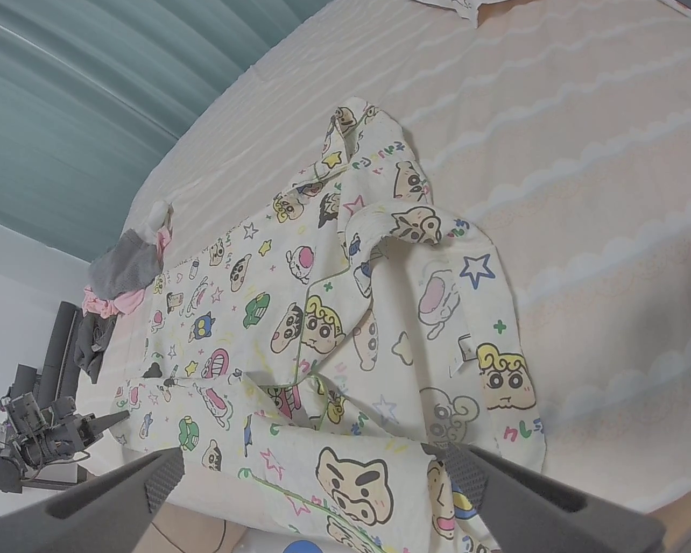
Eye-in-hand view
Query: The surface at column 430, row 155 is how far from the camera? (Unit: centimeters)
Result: 26.5 centimeters
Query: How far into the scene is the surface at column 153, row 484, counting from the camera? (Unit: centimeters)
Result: 5.5 centimeters
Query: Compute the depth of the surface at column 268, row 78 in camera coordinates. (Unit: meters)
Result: 0.725 meters
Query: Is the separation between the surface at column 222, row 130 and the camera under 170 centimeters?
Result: yes
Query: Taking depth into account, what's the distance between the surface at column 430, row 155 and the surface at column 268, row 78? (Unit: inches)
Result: 28.5 inches
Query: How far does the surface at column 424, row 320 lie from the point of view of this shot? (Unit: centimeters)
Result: 20.2 centimeters
